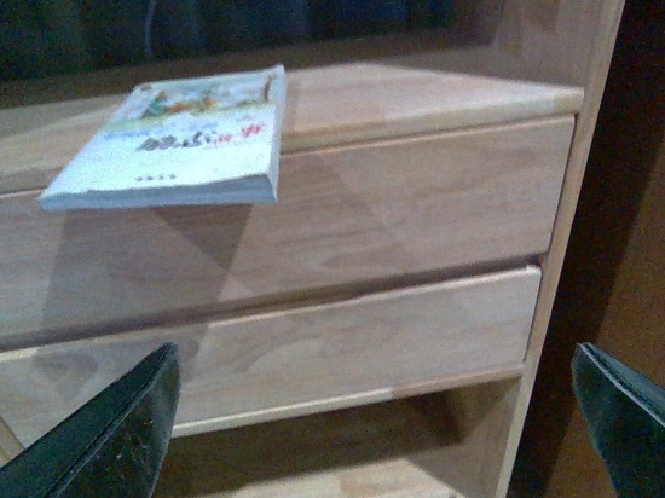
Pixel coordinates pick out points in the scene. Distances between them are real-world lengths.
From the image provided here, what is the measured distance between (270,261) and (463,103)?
20.3 centimetres

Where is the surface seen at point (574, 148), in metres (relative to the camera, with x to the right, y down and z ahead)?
(0.198, -0.083, 0.392)

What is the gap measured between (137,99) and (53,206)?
0.554 ft

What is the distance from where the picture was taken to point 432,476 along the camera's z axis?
2.743 ft

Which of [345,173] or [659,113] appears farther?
[659,113]

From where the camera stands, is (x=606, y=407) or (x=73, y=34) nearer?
(x=606, y=407)

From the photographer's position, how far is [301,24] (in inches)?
26.85

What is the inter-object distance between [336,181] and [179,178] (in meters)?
0.132

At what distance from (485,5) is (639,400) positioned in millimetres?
531

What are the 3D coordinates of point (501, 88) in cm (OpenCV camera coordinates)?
(13.8, -13.1, 39.2)

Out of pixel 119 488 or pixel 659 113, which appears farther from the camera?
pixel 659 113

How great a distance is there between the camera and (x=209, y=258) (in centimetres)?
40.5

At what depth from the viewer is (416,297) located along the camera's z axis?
1.536 feet

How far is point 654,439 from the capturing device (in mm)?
78

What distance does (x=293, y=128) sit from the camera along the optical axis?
0.360 m

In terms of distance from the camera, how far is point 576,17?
0.365 m

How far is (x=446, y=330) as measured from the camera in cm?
50.1

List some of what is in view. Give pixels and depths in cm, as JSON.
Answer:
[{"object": "darker reddish cabinet", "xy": [660, 236], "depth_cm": 46.3}]
